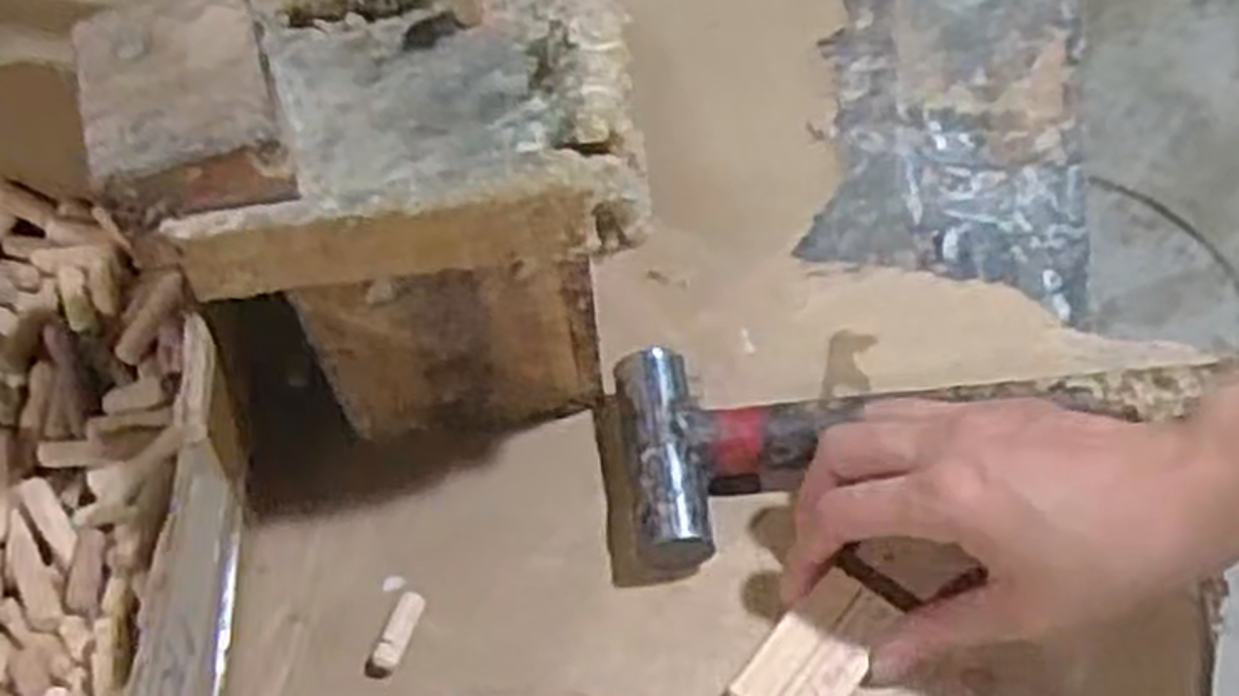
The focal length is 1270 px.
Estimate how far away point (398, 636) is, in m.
0.47
